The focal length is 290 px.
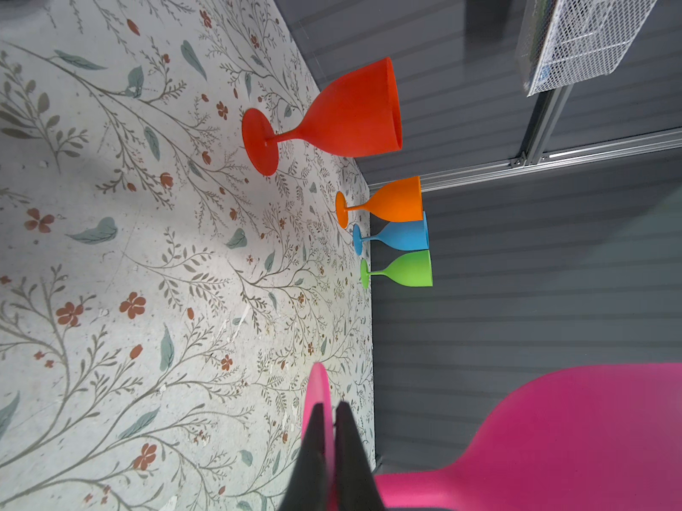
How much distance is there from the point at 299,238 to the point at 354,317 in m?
0.279

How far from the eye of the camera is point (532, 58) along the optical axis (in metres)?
0.445

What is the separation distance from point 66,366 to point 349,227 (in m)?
0.564

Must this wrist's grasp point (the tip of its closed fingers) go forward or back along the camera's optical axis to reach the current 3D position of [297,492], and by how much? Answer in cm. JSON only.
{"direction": "back", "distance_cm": 3.3}

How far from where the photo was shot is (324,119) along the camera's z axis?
0.296m

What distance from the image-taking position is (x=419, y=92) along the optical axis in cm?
62.3

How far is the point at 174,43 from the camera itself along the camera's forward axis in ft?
0.793

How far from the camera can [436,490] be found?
96 mm

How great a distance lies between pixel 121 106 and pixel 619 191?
3.318 ft

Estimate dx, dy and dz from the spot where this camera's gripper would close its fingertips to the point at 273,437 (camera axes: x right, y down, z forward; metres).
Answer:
(-0.073, 0.144, 0.231)

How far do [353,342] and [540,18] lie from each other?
582mm

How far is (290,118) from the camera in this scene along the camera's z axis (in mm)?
436

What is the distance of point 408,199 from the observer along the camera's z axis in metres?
0.548

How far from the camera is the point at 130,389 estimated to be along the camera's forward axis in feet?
0.603

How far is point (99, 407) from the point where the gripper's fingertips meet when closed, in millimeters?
161

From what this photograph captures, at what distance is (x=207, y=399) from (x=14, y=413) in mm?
126

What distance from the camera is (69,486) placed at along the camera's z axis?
149mm

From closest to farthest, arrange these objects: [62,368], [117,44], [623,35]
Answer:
[62,368] → [117,44] → [623,35]

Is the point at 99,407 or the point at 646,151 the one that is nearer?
the point at 99,407

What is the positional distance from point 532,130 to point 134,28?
81.7 centimetres

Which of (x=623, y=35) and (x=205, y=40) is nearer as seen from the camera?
(x=205, y=40)

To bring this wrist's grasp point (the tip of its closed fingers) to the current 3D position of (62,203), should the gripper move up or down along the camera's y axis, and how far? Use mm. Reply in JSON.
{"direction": "up", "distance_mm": 79}

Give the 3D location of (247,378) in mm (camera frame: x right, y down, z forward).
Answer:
(-97, 119, 293)

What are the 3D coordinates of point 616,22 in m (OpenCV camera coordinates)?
(0.354, -0.281, 0.383)

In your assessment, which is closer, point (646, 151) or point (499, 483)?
point (499, 483)

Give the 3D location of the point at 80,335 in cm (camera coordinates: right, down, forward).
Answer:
(-15.2, 4.3, 16.0)

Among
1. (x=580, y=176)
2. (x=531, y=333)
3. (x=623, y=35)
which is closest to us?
(x=623, y=35)
